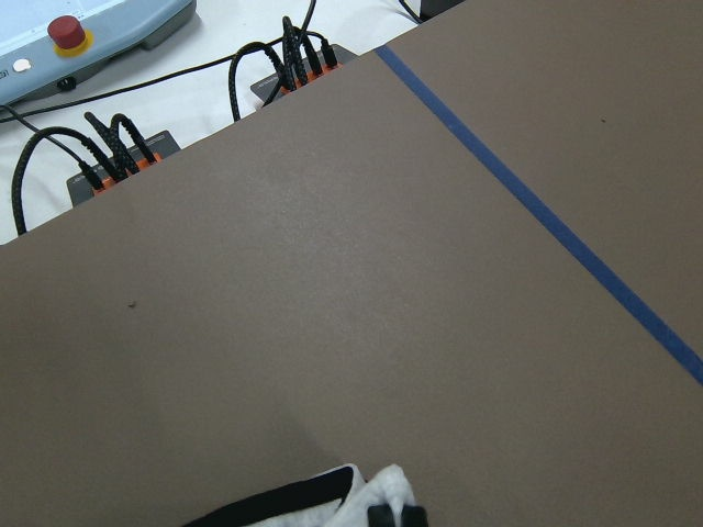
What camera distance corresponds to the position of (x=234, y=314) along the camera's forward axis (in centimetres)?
26.7

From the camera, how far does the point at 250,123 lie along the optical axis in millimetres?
325

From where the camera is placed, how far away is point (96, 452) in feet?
0.78

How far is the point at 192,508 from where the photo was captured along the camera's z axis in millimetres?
224

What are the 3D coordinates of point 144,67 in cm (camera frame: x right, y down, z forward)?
(-20.3, -18.9, 49.4)

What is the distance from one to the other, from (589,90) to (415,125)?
0.378ft

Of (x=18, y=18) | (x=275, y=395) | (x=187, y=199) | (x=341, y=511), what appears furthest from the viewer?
(x=18, y=18)

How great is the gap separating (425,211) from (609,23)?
204 mm

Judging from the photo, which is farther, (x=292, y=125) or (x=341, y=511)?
(x=292, y=125)

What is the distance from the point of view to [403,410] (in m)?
0.24

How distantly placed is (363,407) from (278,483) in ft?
0.17

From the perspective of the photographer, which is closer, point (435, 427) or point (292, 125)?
point (435, 427)

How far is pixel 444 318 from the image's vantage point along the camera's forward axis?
26.1cm

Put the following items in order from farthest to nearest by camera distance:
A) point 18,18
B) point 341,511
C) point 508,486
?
point 18,18 > point 508,486 > point 341,511

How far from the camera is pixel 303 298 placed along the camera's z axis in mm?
269

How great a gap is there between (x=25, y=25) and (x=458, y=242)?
18.90 inches

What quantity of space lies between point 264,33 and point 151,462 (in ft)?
1.39

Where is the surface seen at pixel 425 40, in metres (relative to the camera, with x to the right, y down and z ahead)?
(0.051, -0.154, 0.352)

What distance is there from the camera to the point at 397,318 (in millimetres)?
262

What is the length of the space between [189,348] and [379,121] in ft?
0.58

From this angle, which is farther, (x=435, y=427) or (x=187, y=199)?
(x=187, y=199)

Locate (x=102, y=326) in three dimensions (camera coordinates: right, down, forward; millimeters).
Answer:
(-131, 34, 266)

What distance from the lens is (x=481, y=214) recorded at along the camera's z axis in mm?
288
